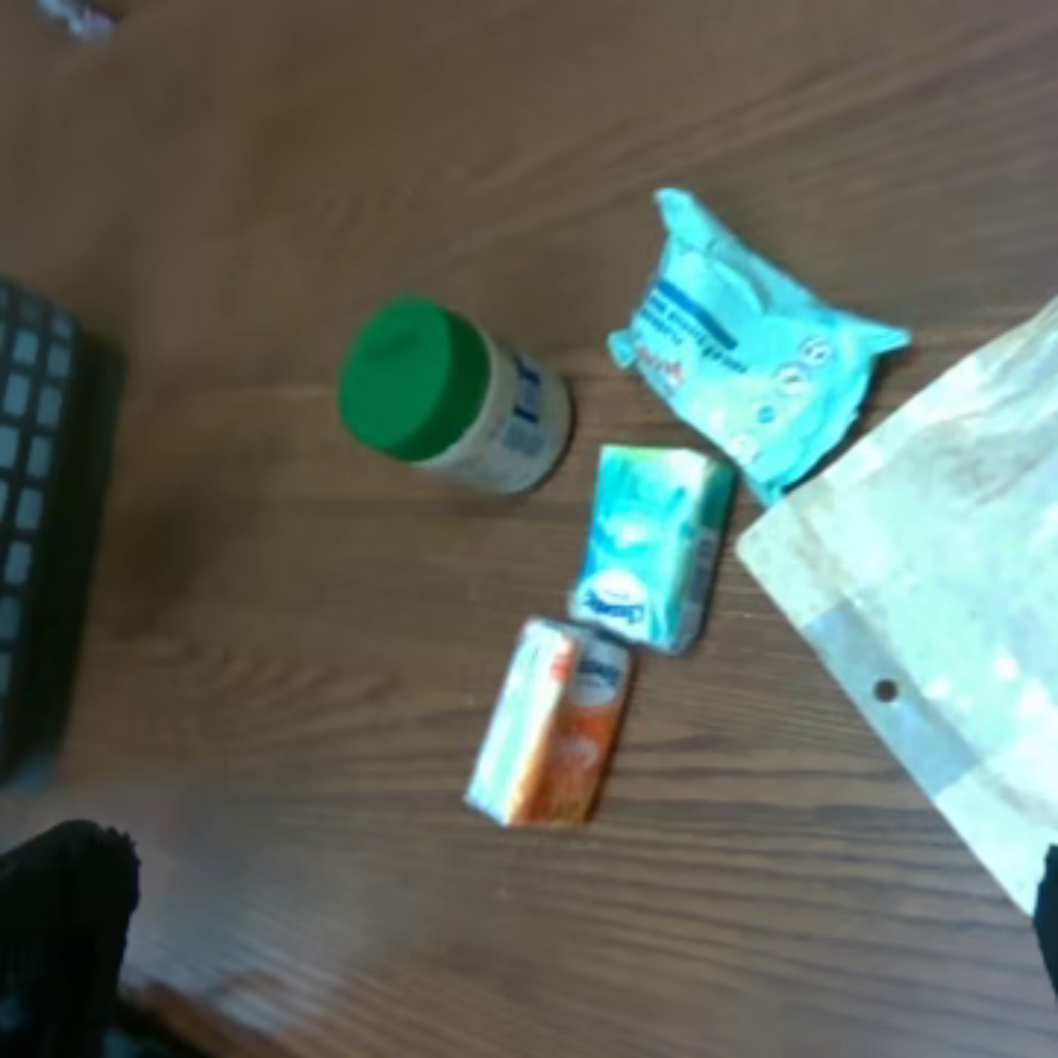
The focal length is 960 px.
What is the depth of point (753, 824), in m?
0.35
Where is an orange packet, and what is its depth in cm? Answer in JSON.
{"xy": [551, 736], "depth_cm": 35.5}
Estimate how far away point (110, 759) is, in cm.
59.7
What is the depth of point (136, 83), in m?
0.81
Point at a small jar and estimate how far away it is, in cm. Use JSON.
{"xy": [454, 401], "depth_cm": 37.6}
